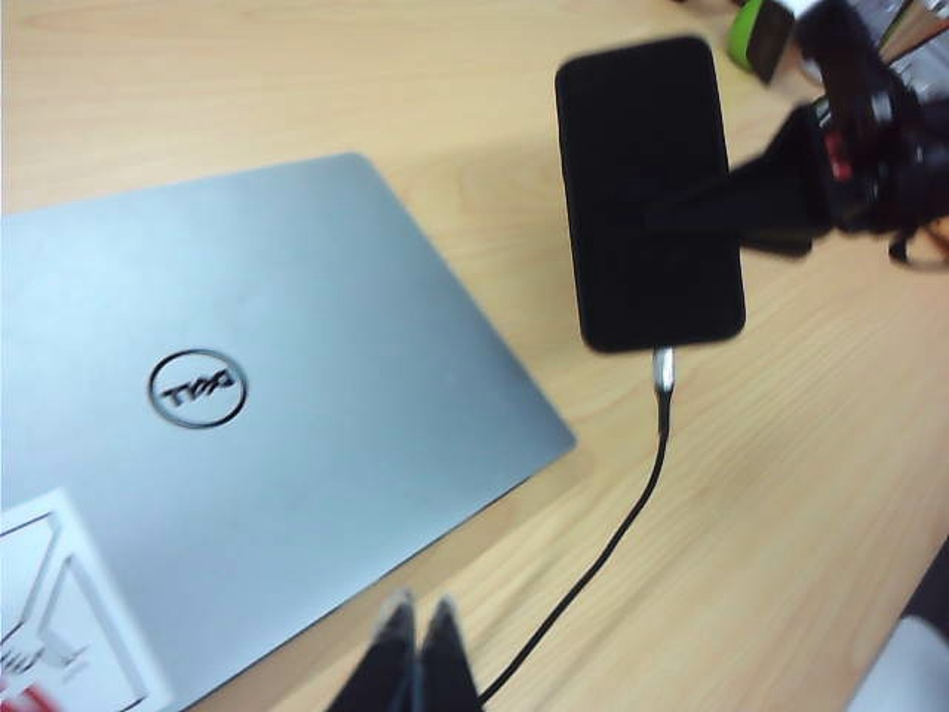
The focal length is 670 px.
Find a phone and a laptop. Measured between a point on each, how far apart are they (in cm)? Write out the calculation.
Phone: at (638, 107), depth ≈ 33.9 cm
Laptop: at (264, 396), depth ≈ 31.1 cm
Gap in the image plane ≈ 22.9 cm
Depth gap = 33.9 − 31.1 = 2.8 cm
Straight-line distance = √(gap in the image plane² + depth gap²) = √(22.9² + 2.8²) = 23.1 cm
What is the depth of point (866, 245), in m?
0.684
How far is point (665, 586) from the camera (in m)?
0.370
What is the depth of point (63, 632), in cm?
23.4
